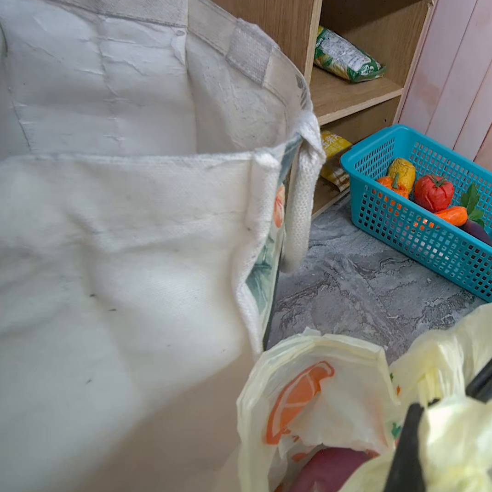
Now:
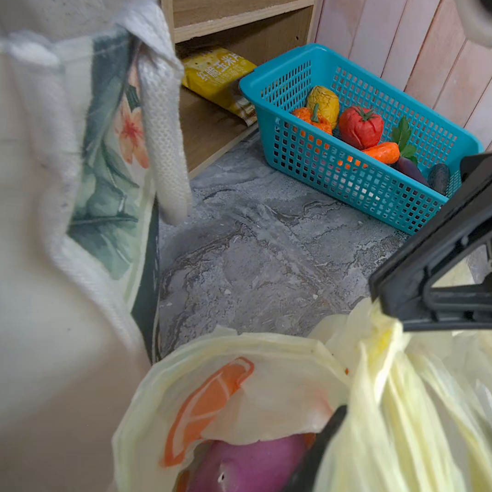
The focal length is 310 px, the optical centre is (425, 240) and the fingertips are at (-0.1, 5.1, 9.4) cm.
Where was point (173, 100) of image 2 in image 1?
[314, 180]
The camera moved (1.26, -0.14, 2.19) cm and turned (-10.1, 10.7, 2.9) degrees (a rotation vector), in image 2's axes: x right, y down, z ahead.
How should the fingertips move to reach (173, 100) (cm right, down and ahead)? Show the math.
In image 1: (314, 180)
Lens distortion: small
With the camera's turn undone = (314, 180) rotated by (10.1, -10.7, -2.9) degrees = (230, 120)
Disparity in x = 230 − 173 = 57 px
Pixels from centre = 230 − 425 = -195 px
Depth = (focal length × move right − pixels from centre × move ahead) ÷ disparity = (310 × 1.26 − (-195) × 2.19) ÷ 57 = (390.6 − (-427.05)) ÷ 57 = 817.65 ÷ 57 = 14.3 cm
Right of the camera ≈ -11.6 cm
Down from the camera ≈ -6.1 cm
Offset = (right, down, depth) − fingertips = (-11.6, -6.1, 14.3) − (-0.1, 5.1, 9.4) = (-11.5, -11.2, 4.9) cm
Would the fingertips close on that exact spot? no
